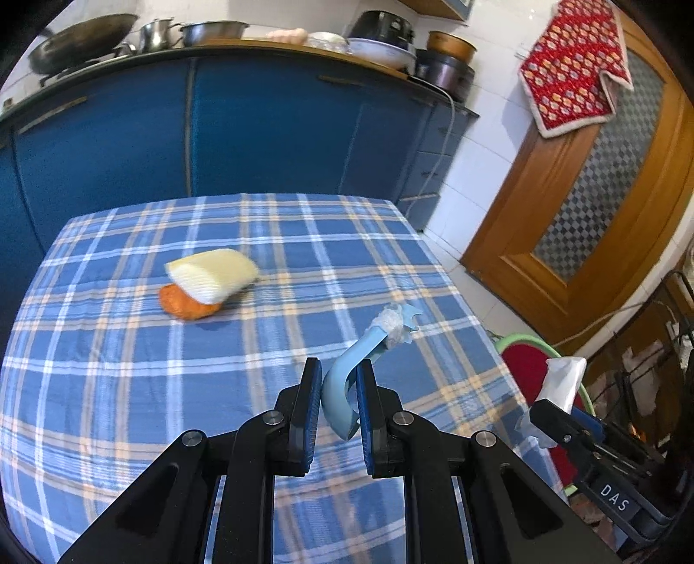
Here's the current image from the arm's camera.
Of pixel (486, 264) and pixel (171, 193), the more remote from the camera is pixel (486, 264).
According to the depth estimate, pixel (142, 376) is 16.2cm from the camera.
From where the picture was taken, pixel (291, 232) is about 31.9cm away.
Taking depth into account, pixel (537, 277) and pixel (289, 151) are 122.1cm apart.
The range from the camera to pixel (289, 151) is 59.7cm.
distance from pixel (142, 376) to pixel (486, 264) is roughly 143.5cm
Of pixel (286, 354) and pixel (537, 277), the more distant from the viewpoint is pixel (537, 277).
